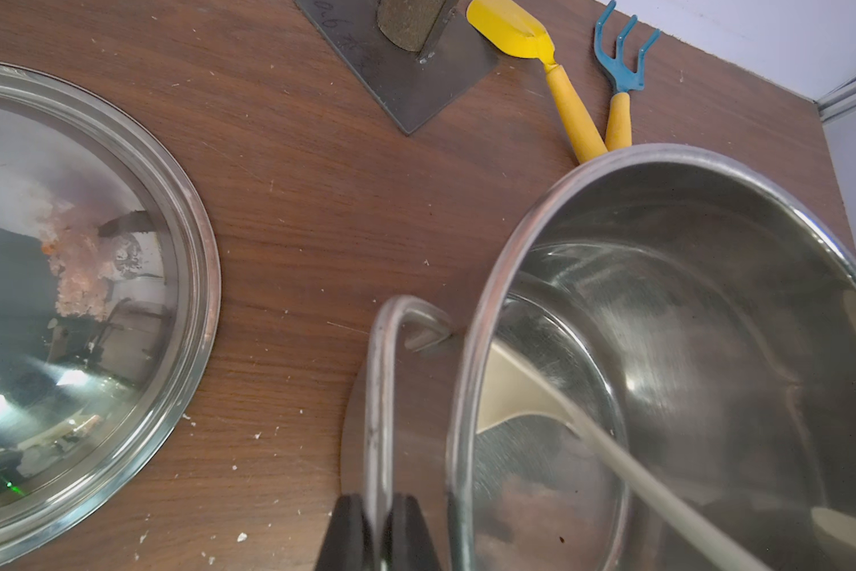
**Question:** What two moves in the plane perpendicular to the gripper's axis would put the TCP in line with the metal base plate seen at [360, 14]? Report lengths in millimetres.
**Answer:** Left 13 millimetres; up 130 millimetres.

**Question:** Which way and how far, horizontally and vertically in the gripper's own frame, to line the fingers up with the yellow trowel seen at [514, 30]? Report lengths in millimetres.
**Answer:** Right 145 millimetres; up 120 millimetres.

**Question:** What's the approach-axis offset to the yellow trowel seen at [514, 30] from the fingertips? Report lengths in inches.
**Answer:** 15.5 inches.

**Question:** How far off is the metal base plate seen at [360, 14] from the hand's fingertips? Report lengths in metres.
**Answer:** 0.394 metres.

